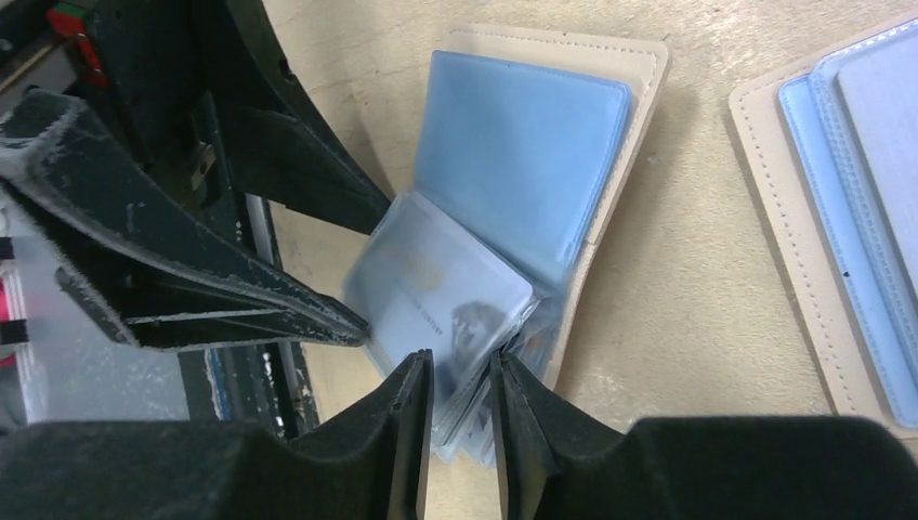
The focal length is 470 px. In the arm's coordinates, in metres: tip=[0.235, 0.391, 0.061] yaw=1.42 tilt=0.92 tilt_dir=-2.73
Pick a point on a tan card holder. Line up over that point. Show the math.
Tan card holder: at (830, 322)
Going straight down, the gripper lands at: (480, 373)
Error right in the picture: about 0.095 m
Error up in the picture: about 0.020 m
Picture right, in the arm's axes = (cos(yaw), sin(yaw)) = (cos(1.42), sin(1.42)) = (0.150, 0.989)
Picture up, in the arm's axes = (-sin(yaw), cos(yaw)) = (-0.989, 0.150)
Move = error right * picture right + error up * picture up = 0.095 * (0.150, 0.989) + 0.020 * (-0.989, 0.150) = (-0.006, 0.097) m
New position = tip + move = (0.235, 0.391) + (-0.006, 0.097) = (0.229, 0.488) m
Distance to move = sqrt((-0.006)^2 + 0.097^2) = 0.097 m
Lined up before the move (within 0.02 m)? 0.097 >= 0.02, so no
